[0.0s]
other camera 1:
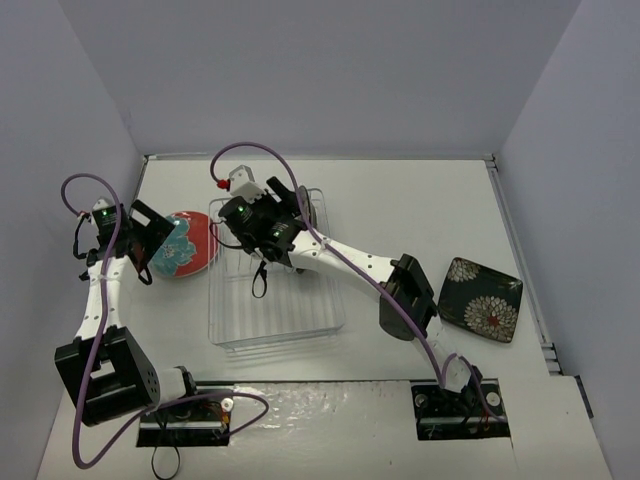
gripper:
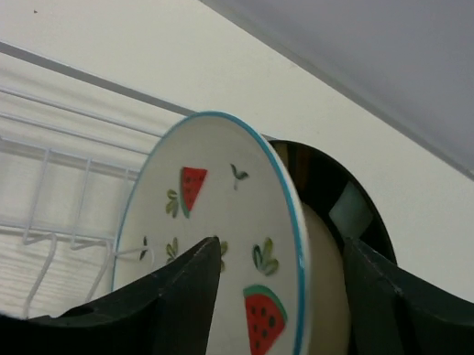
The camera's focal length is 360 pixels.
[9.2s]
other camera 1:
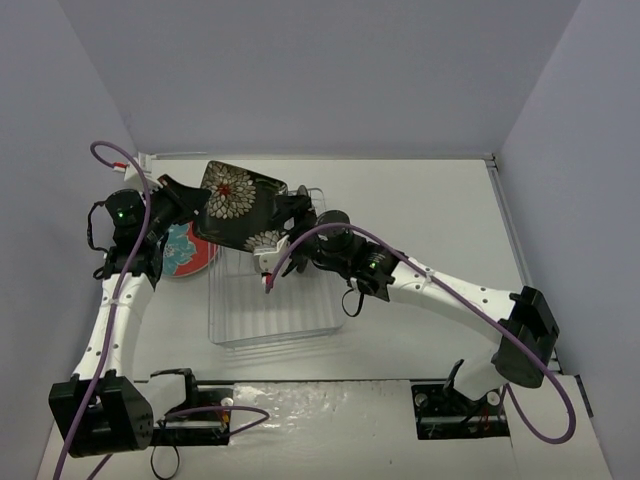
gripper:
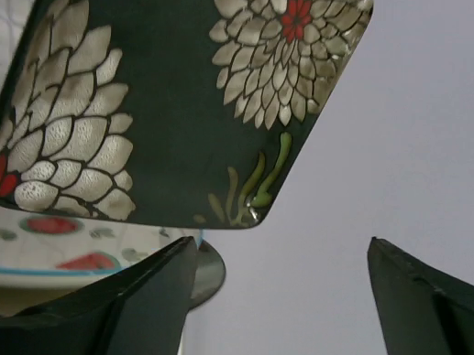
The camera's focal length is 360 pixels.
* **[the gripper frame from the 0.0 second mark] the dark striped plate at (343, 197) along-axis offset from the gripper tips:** 4 cm
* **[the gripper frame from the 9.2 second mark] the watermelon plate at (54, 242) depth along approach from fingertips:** 4 cm
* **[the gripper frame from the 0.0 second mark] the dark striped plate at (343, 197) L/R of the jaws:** Right
